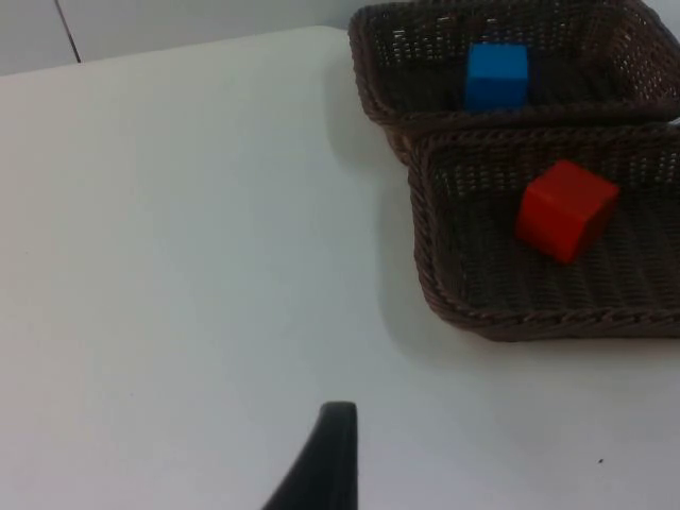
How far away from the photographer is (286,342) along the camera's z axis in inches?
18.49

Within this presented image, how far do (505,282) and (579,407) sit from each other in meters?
0.103

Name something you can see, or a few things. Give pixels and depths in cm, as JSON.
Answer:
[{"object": "blue cube", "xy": [496, 74], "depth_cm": 56.0}, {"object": "red cube", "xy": [565, 208], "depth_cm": 46.1}]

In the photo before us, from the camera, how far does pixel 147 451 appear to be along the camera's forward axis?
16.49 inches

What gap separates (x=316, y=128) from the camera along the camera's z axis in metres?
0.629

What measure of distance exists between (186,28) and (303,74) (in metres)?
0.141

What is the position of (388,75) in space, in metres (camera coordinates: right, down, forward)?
(0.044, -0.191, 0.655)

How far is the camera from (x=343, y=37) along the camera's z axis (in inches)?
28.81

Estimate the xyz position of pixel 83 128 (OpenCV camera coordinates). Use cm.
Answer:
(-25.2, -13.4, 63.6)

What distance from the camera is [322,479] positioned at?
0.280 ft

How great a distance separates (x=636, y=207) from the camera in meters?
0.532

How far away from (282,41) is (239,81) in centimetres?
8.4

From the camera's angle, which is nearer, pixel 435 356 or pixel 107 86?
pixel 435 356

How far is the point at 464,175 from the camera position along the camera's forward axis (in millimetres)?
533

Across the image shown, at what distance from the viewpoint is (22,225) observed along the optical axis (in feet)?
1.808

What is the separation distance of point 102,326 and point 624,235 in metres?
0.403

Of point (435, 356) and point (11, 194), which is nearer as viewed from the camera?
point (435, 356)

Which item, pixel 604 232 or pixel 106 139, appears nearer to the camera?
pixel 604 232
